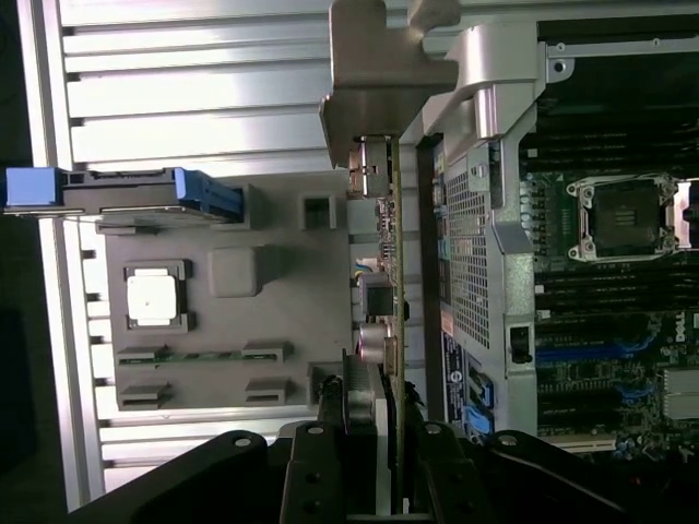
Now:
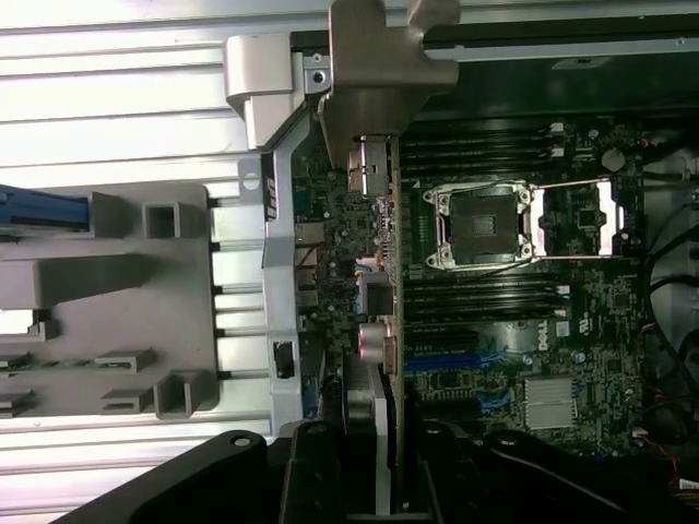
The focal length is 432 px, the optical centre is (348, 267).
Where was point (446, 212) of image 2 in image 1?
[588, 205]
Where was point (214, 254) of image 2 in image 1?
[351, 247]
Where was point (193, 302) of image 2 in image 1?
[333, 295]
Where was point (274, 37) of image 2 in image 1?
[523, 26]
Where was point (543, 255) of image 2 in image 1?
[686, 247]
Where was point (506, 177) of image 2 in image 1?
[648, 170]
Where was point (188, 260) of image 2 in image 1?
[330, 252]
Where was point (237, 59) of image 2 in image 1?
[482, 48]
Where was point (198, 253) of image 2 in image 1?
[339, 246]
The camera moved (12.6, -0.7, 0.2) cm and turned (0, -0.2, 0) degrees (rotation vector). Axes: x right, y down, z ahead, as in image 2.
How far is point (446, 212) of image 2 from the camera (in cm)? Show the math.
Match in image 1: (588, 205)
Lens distortion: small
With the camera's turn undone = (588, 205) rotated by (0, 0.2, 0) degrees = (590, 205)
Shift in x = 590 - 446 = 144 px
Pixels from centre = 590 - 348 = 242 px
Depth = (focal length * move right - pixels from centre * move ahead) / shift = (432 * 12.6 - 242 * 0.2) / 144 = (5443.2 - 48.4) / 144 = 5394.8 / 144 = 37.5 cm
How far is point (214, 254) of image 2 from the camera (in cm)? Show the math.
Match in image 1: (351, 247)
Lens distortion: small
With the camera's turn undone = (351, 247) rotated by (0, 0.2, 0) degrees = (353, 247)
Shift in x = 353 - 214 = 139 px
Pixels from centre = 353 - 348 = 5 px
Depth = (focal length * move right - pixels from centre * move ahead) / shift = (432 * 12.6 - 5 * 0.2) / 139 = (5443.2 - 1) / 139 = 5442.2 / 139 = 39.2 cm
